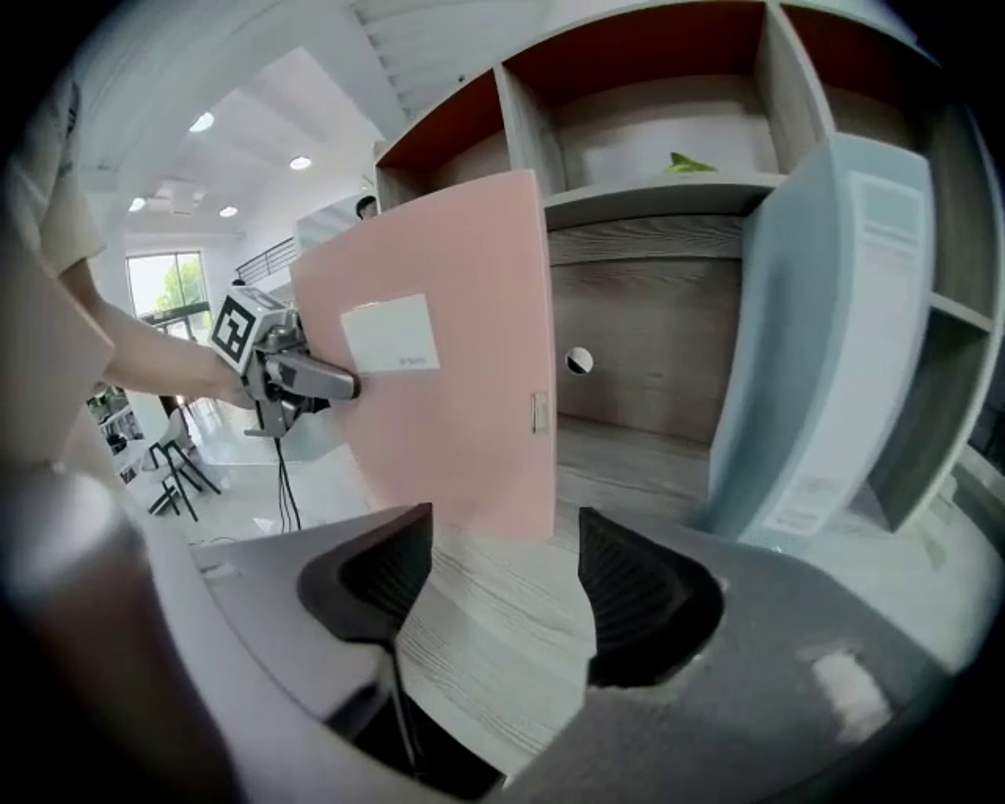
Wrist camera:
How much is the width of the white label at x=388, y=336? 55 mm
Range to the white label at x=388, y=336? 172 mm
